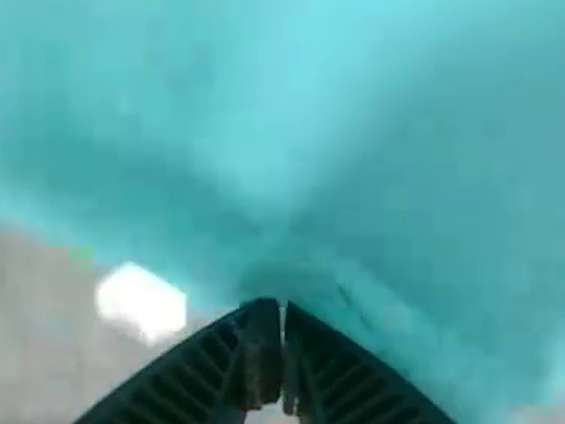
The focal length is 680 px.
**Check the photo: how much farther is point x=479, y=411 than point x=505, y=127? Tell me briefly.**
Behind point x=505, y=127, at a greater camera distance, sits point x=479, y=411, by 68 millimetres.

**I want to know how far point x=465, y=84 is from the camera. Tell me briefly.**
From where the picture was taken, point x=465, y=84 is about 116 millimetres away.

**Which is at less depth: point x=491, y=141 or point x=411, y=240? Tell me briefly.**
Of point x=411, y=240 and point x=491, y=141, the one nearer the lens is point x=491, y=141.

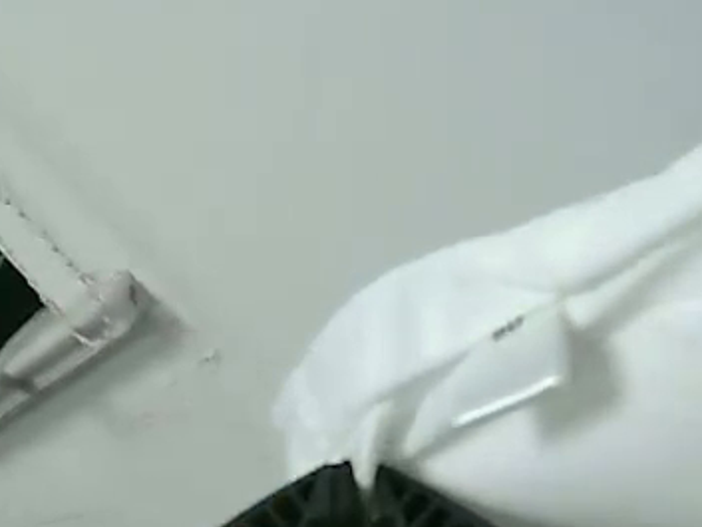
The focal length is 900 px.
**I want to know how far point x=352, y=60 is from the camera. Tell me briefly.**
From where the picture was taken, point x=352, y=60 is about 540 millimetres away.

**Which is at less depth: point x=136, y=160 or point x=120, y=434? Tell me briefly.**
Of point x=120, y=434 and point x=136, y=160, the one nearer the lens is point x=136, y=160.

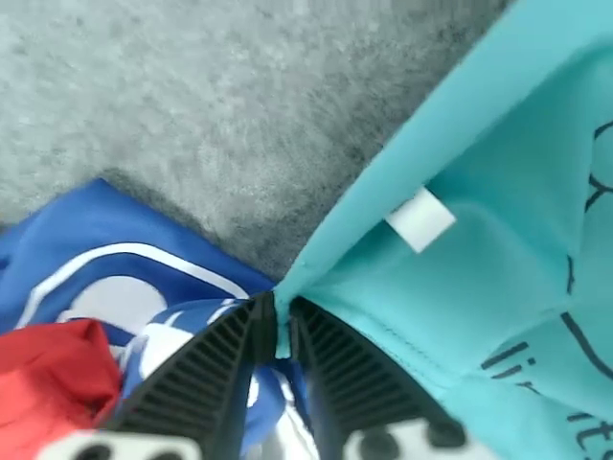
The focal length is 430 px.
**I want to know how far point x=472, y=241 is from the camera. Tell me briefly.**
From where the picture was taken, point x=472, y=241 is about 152 millimetres away.

